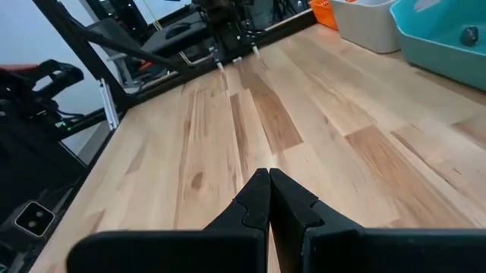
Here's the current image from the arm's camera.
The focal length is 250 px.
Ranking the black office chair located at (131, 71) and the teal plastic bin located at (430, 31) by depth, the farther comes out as the black office chair.
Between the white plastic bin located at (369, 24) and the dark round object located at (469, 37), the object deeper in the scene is the white plastic bin.
